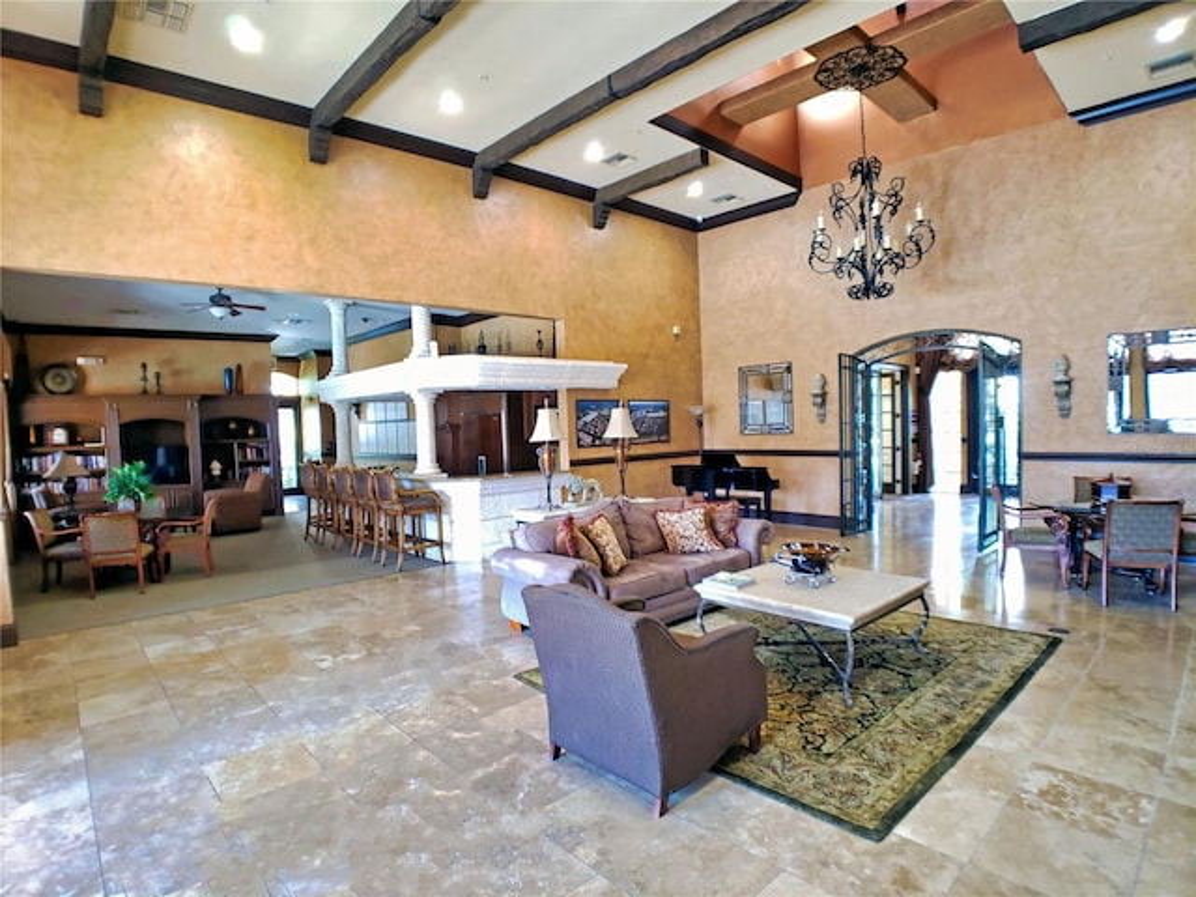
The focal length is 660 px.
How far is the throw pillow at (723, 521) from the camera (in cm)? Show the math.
Edges: (726, 501), (726, 548)
Real size ≈ 39.7 cm
Size in the image = 548 - 501 = 47 px
Depth = focal length × real size / size in the image = 660 × 39.7 / 47 = 557.5 cm
